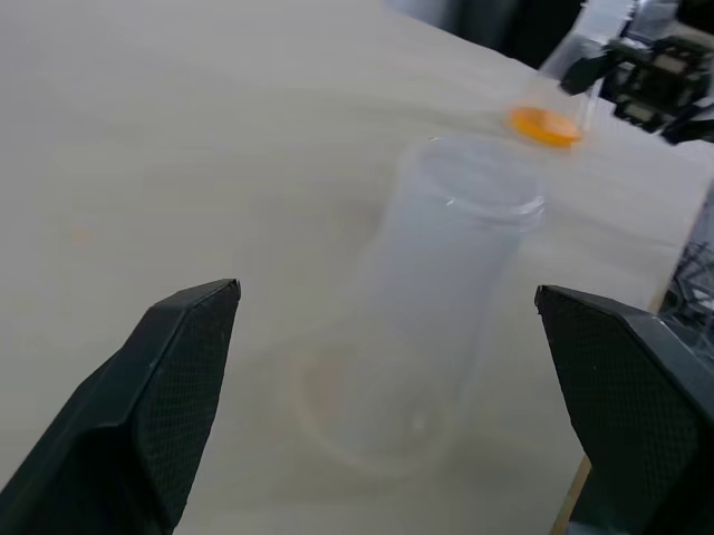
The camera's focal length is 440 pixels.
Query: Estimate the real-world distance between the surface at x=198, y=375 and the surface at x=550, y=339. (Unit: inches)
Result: 2.9 in.
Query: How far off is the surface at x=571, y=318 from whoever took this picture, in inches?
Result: 3.4 in.
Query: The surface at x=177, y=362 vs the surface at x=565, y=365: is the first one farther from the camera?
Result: Nope.
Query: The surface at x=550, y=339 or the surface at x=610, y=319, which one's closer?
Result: The surface at x=610, y=319.
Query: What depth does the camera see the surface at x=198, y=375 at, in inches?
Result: 2.9 in.
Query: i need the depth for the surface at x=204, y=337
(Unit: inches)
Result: 3.1 in.
